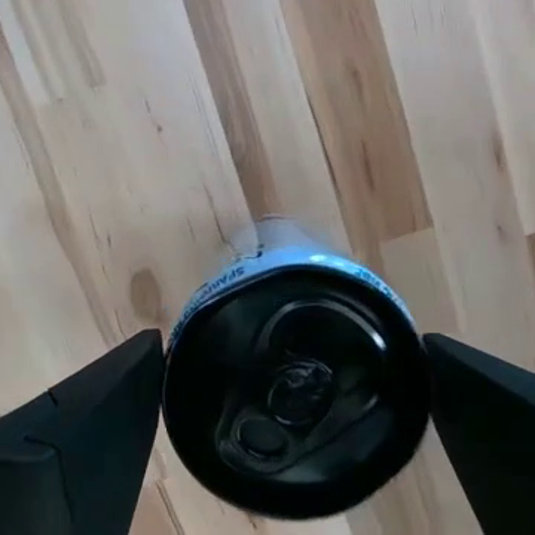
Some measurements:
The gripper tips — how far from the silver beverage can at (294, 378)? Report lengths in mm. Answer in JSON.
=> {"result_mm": 16}
